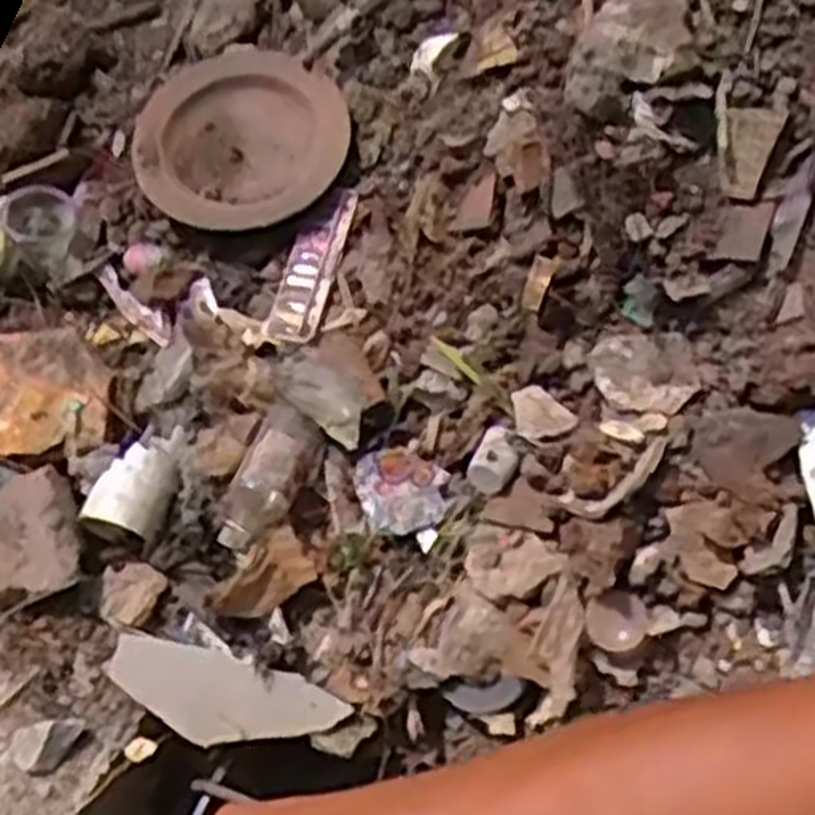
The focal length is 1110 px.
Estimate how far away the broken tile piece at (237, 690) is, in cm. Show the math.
Endpoints: (110, 659), (336, 726)
Real size ≈ 18.9 cm
Apparent size = √((336 − 110)² + (726 − 659)²) = 236 px
Depth = focal length × real size / apparent size = 1110 × 18.9 / 236 = 88.9 cm
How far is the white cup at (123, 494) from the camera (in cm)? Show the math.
Endpoints: (179, 426), (124, 543)
Real size ≈ 10.7 cm
Apparent size = √((179 − 124)² + (543 − 426)²) = 129 px
Depth = focal length × real size / apparent size = 1110 × 10.7 / 129 = 92.1 cm
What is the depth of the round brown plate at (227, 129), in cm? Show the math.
Endpoints: (132, 138), (351, 138)
Real size ≈ 19.8 cm
Apparent size = 351 − 132 = 219 px
Depth = focal length × real size / apparent size = 1110 × 19.8 / 219 = 100.4 cm
